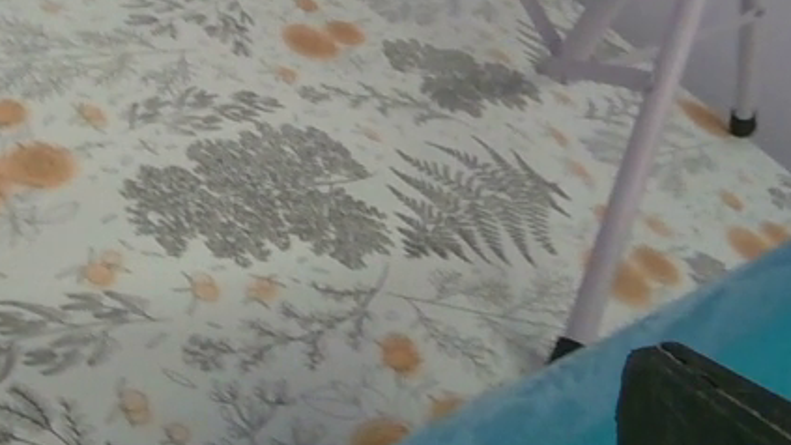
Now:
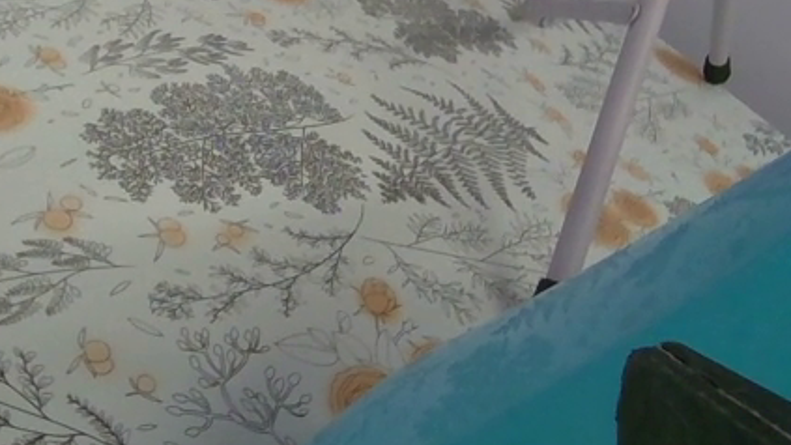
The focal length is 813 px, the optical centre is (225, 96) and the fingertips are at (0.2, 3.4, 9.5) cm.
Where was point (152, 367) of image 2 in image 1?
[185, 417]
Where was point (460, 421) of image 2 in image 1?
out of view
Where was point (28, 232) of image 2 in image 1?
[72, 286]
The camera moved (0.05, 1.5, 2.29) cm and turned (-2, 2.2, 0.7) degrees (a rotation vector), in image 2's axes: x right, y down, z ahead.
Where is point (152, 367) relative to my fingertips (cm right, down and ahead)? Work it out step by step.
Match in image 1: (185, 417)
Lens distortion: small
Corrected for the turn = (185, 417) rotated by (2, -2.2, -0.7) degrees = (158, 386)
Parallax in y = 386 - 367 = 19 px
Pixels from centre = 386 - 96 = 290 px
Depth = (focal length × move down - pixels from centre × move ahead) / parallax = (813 × 1.5 - 290 × 2.29) / 19 = (1219.5 - 664.1) / 19 = 555.4 / 19 = 29.2 cm
Right of the camera = (x - centre x) × depth / focal length = (152 - 225) × 29.2 / 813 = -2.6 cm
Down from the camera = (y - centre y) × depth / focal length = (367 - 96) × 29.2 / 813 = 9.7 cm
From the fingertips = (right, down, depth) - fingertips = (-2.6, 9.7, 29.2) - (0.2, 3.4, 9.5) = (-2.8, 6.3, 19.7) cm
Would the fingertips close on that exact spot? no
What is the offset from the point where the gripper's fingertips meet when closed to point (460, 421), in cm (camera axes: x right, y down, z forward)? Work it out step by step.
Match in image 1: out of view, so can't triangulate
Depth ≈ 17.6 cm
Right of the camera = (x - centre x) × depth / focal length = (460 - 225) × 17.6 / 813 = 5.1 cm
Down from the camera = (y - centre y) × depth / focal length = (421 - 96) × 17.6 / 813 = 7.0 cm
From the fingertips = (right, down, depth) - fingertips = (5.1, 7.0, 17.6) - (0.2, 3.4, 9.5) = (4.9, 3.6, 8.1) cm
Would the fingertips close on that exact spot? no
